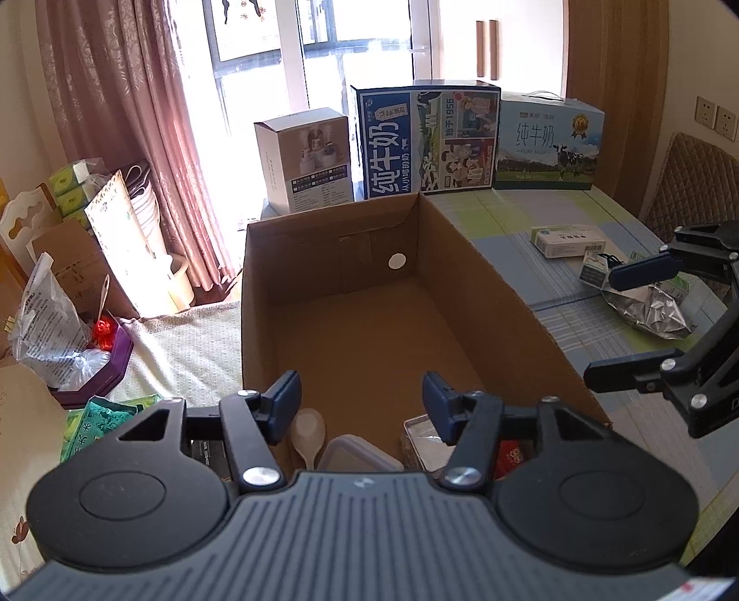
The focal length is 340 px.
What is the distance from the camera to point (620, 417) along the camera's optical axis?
27.9 cm

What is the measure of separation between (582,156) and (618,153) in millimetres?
357

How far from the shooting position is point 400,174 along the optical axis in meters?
0.62

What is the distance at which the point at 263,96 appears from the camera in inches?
58.73

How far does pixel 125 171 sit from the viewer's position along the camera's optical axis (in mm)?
1088

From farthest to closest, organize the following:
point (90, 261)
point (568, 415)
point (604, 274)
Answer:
point (90, 261), point (604, 274), point (568, 415)

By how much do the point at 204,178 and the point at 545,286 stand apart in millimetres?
1458

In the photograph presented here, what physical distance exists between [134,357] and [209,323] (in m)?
0.23

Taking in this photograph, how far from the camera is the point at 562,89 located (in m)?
0.65

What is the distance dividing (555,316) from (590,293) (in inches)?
3.50

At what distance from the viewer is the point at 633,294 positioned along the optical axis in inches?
14.12

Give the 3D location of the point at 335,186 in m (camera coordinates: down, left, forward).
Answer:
(-0.194, 0.050, 0.597)

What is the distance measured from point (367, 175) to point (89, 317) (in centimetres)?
90.8

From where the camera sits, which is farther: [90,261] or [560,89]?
[90,261]

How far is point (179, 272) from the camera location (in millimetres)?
1414

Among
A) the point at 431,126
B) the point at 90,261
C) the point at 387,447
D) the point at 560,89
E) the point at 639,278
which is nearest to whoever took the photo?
the point at 639,278

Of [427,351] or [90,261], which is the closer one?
[427,351]

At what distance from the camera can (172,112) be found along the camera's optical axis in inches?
44.98

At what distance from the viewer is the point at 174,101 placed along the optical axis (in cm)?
111.4

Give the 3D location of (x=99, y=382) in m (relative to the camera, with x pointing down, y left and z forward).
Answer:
(0.216, 0.648, 0.643)

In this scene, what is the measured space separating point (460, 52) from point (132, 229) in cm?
139.7

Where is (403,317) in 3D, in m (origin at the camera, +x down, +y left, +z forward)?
(0.029, -0.050, 0.420)
